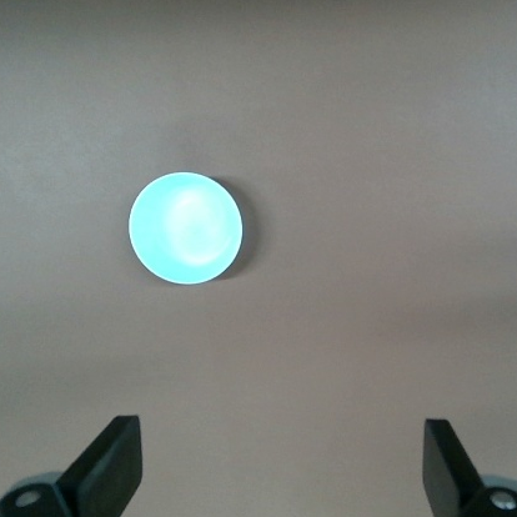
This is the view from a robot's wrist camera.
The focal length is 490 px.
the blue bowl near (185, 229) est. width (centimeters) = 12.4
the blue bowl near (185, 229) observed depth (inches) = 21.7
